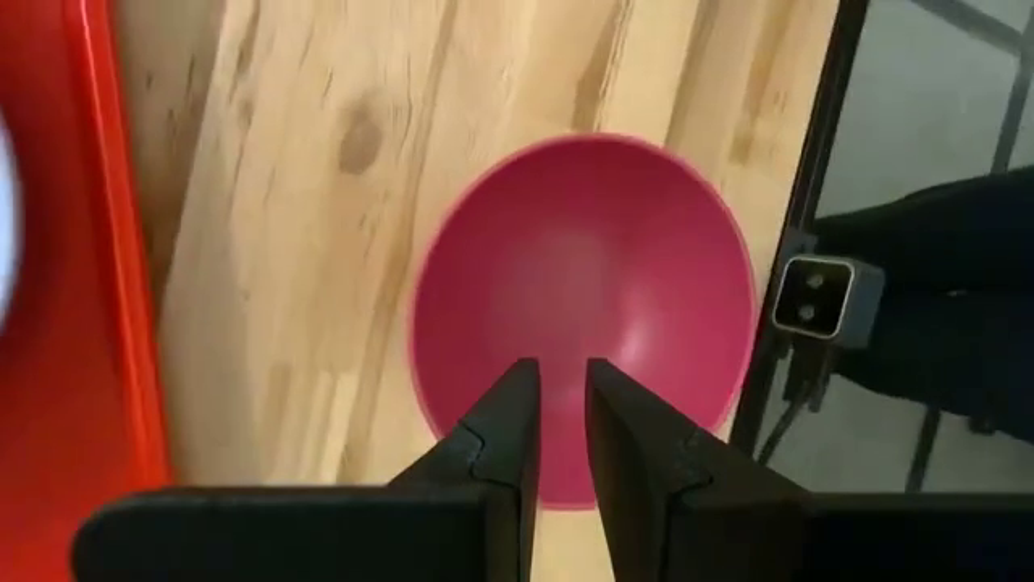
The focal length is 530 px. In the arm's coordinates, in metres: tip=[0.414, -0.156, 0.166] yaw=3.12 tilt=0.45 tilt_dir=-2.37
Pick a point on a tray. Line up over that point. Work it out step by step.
Tray: at (81, 403)
Spot straight below the gripper: (456, 332)
Gap right in the picture ≈ -0.150 m
Gap up in the picture ≈ -0.029 m
Picture right, in the arm's axes = (cos(yaw), sin(yaw)) = (cos(3.12), sin(3.12)) = (-1.000, 0.022)
Picture up, in the arm's axes = (-sin(yaw), cos(yaw)) = (-0.022, -1.000)
Move = gap right * picture right + gap up * picture up = -0.150 * (-1.000, 0.022) + (-0.029) * (-0.022, -1.000) = (0.151, 0.026) m
Target = tip + move = (0.414, -0.156) + (0.151, 0.026) = (0.565, -0.130) m
Length of the move = sqrt(0.151^2 + 0.026^2) = 0.153 m
Lined up to begin with (within 0.02 m)? 0.153 >= 0.02, so no
